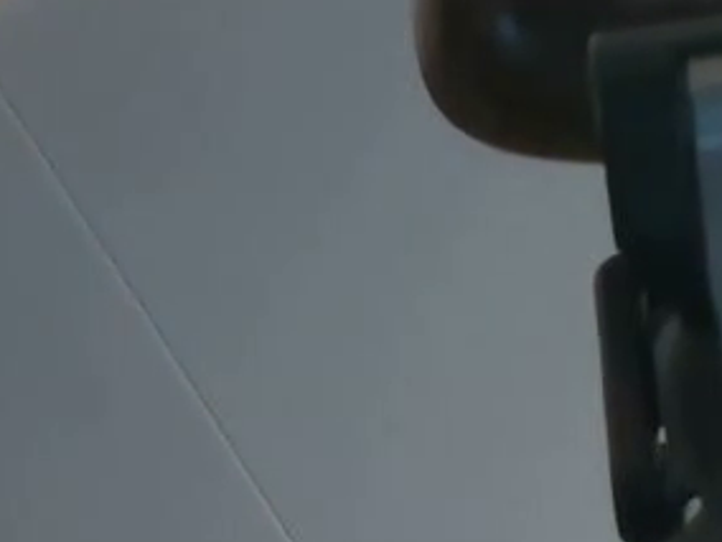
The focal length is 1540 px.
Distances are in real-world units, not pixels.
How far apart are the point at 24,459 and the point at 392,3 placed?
0.365 meters

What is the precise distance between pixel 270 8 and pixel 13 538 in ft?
1.202

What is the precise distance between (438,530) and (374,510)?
0.144 ft

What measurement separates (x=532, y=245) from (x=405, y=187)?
90 millimetres

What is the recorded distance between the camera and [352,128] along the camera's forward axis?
97.7 centimetres

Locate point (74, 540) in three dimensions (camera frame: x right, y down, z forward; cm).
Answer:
(-17.9, 17.0, 99.2)

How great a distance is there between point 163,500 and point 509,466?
223mm

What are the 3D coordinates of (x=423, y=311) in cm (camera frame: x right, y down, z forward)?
(4.0, 2.6, 99.1)

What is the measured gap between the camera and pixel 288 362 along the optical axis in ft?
3.246

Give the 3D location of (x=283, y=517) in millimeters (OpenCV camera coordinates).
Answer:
(-50, 159, 998)

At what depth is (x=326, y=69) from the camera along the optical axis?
0.972m

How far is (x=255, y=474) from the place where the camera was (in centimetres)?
99.4

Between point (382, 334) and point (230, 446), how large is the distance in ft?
0.394

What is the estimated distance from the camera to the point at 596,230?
99.3 centimetres

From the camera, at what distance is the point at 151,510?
99.3 cm

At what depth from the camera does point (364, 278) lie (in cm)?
98.7

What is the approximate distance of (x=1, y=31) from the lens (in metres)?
0.954

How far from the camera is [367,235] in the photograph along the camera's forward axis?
3.230 ft
